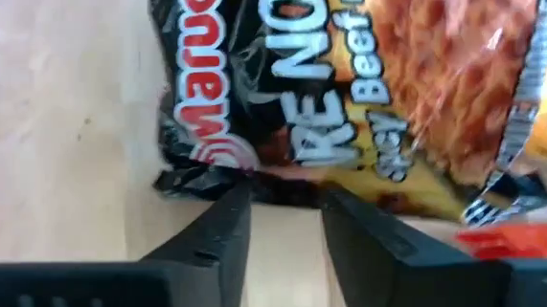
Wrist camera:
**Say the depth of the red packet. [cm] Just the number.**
10.7

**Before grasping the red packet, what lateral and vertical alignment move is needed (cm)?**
8.5 to the right, 1.3 down

